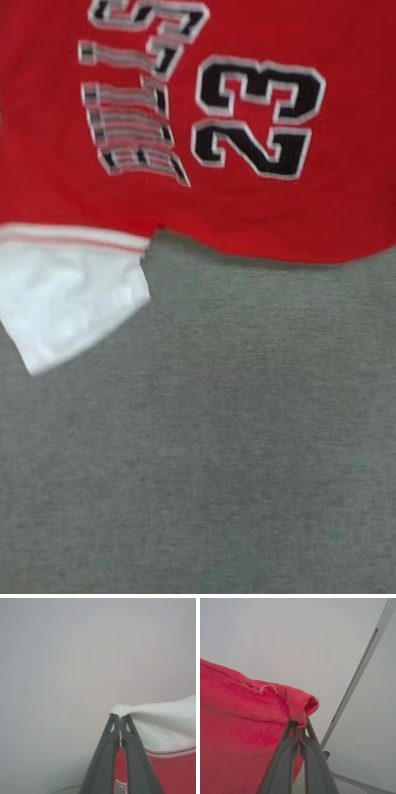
> is the camera less than 91 centimeters away from pixel x=182, y=681
yes
> How far from the camera would you say pixel x=132, y=620 is? Round it.
33 centimeters
> What is the Euclidean distance between pixel x=134, y=682 and pixel x=101, y=638? Round it.
16 centimeters
> Quick check: how far is pixel x=182, y=681 from pixel x=189, y=648? Round it.
11 centimeters
> What's the range from the camera to pixel x=134, y=682? Round it.
41 centimeters
> So is pixel x=125, y=661 further from the camera than 20 centimeters, would you say?
yes
> From where this photo was taken, how far away is pixel x=133, y=629? Round it.
34 centimeters
